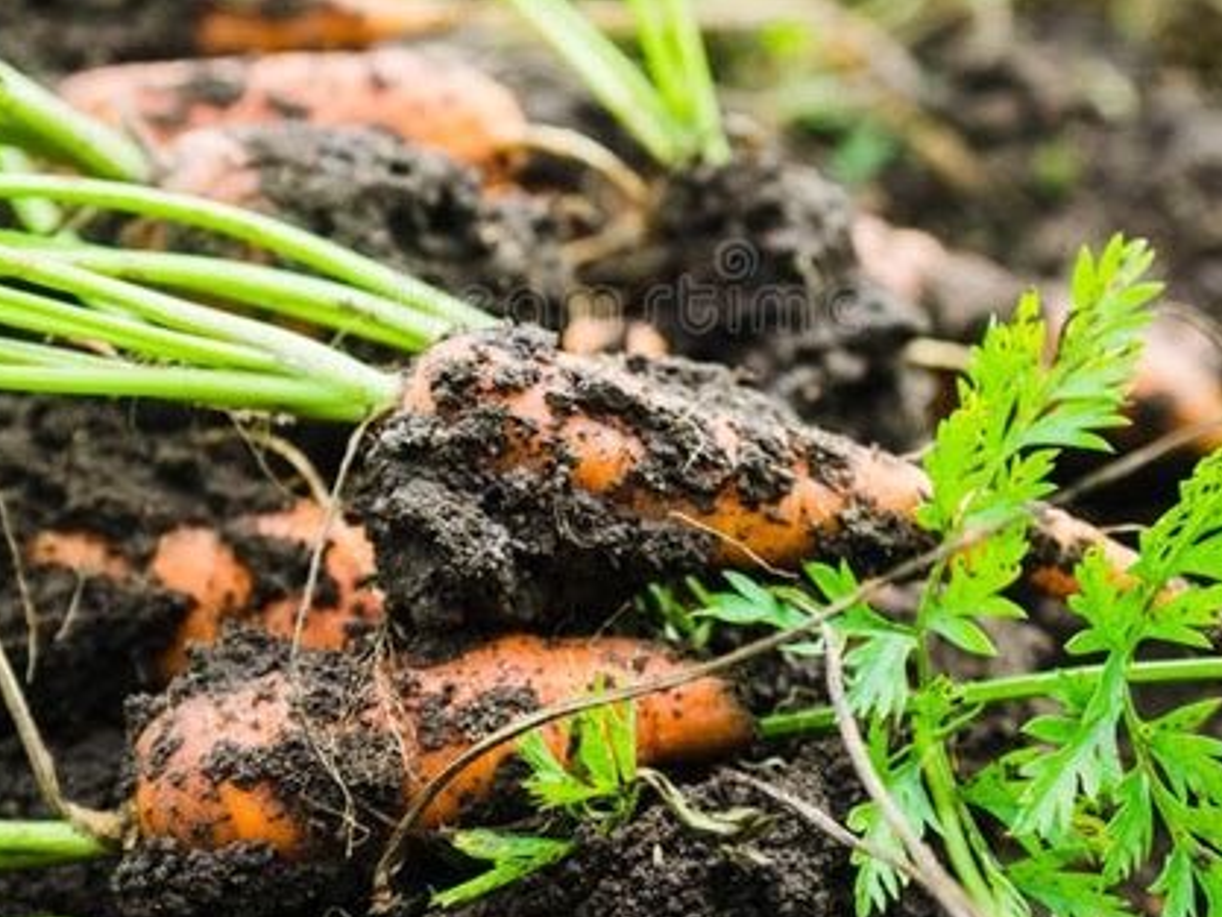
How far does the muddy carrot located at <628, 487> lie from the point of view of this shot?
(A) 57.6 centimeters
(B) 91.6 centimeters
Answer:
A
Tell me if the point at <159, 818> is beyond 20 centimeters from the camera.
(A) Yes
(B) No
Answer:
A
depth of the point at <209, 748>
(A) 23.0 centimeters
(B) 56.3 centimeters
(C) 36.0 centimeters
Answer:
B
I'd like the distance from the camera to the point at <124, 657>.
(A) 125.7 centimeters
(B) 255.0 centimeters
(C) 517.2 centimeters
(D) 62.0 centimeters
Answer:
D
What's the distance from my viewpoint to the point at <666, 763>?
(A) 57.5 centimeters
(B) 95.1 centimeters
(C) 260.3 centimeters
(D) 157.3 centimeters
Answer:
A
